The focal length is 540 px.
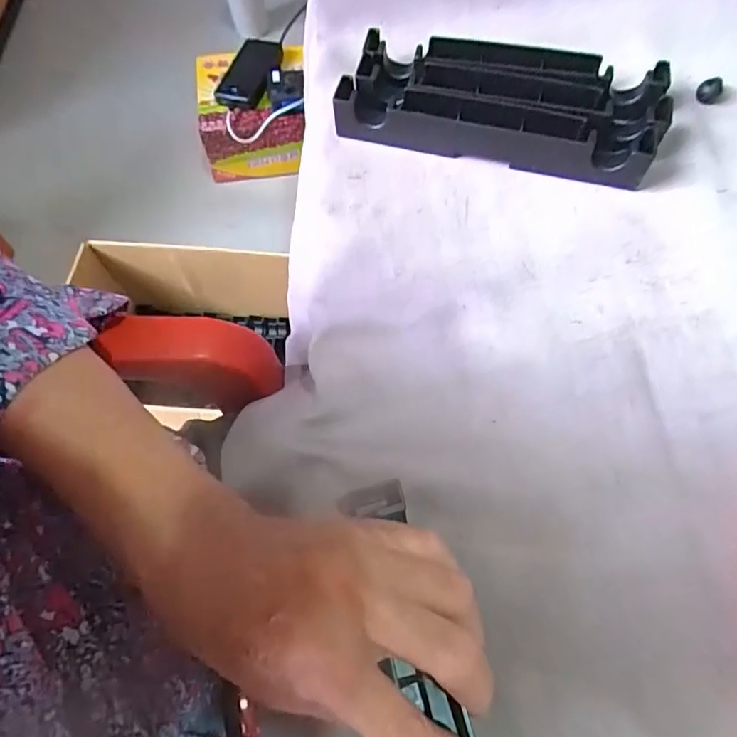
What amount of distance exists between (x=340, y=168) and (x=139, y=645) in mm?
295

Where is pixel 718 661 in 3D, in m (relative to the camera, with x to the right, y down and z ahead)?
(0.147, 0.123, 0.227)

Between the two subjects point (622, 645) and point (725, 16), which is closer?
point (622, 645)

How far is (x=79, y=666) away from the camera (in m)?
0.223

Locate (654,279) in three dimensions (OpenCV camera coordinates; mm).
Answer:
(166, -51, 314)

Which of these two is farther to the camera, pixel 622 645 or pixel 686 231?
pixel 686 231

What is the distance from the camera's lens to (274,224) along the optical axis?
1082 millimetres

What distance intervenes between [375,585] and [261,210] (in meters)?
0.968

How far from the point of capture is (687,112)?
366 millimetres

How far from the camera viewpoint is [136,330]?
332 mm

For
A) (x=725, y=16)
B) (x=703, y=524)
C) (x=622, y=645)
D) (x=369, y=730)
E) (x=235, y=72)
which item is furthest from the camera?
(x=235, y=72)

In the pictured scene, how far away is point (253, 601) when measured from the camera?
0.195m

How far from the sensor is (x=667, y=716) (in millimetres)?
215

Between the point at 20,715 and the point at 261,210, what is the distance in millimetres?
978

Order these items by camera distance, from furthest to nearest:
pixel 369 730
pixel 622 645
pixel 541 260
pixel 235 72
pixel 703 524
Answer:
pixel 235 72
pixel 541 260
pixel 703 524
pixel 622 645
pixel 369 730

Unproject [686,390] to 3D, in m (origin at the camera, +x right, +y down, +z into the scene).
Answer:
(0.167, 0.011, 0.284)

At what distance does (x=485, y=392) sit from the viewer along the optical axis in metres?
0.283

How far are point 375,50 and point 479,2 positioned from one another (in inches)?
5.46

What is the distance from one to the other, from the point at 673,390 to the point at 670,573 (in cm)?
9.3

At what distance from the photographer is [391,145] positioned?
1.193ft

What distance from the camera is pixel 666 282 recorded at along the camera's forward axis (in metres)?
0.313

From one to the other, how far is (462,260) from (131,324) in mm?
203

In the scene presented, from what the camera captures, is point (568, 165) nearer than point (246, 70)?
Yes
